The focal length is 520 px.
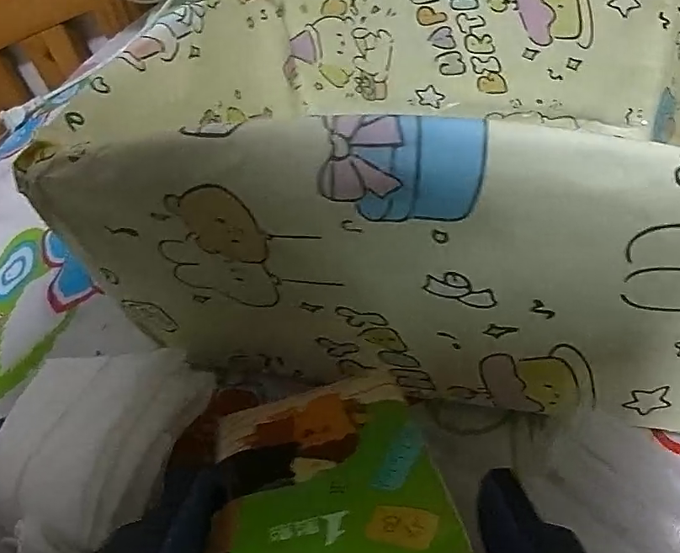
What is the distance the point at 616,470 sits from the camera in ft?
0.421

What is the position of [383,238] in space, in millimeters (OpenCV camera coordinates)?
(8, -7, 97)

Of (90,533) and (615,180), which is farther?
(90,533)

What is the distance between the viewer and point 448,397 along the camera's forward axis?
0.467 feet

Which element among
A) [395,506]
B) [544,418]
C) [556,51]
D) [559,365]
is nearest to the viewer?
[395,506]

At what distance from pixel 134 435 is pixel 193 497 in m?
0.035

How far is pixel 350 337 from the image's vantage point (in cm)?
12.9

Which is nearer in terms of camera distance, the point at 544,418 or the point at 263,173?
the point at 263,173

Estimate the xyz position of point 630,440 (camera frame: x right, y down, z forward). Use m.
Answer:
(0.088, 0.047, 0.133)

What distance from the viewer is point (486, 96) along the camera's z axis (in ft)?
0.708

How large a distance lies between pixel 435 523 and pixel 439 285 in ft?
0.154

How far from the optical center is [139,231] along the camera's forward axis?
0.114 metres

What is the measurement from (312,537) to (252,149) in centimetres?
7.4

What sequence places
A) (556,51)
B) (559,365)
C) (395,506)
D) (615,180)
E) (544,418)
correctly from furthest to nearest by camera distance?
1. (556,51)
2. (544,418)
3. (559,365)
4. (395,506)
5. (615,180)

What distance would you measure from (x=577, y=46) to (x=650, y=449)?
158 mm

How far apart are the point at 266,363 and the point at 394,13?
15.3 cm

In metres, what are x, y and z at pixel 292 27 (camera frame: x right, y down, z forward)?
(-0.022, -0.115, 0.219)

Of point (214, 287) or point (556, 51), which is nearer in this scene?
point (214, 287)

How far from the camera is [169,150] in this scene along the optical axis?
0.094 metres

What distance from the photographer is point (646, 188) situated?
7.2 cm

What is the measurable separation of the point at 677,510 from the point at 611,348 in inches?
2.52

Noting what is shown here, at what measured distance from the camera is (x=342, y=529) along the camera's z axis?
0.302ft

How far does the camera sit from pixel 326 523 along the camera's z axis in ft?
0.308
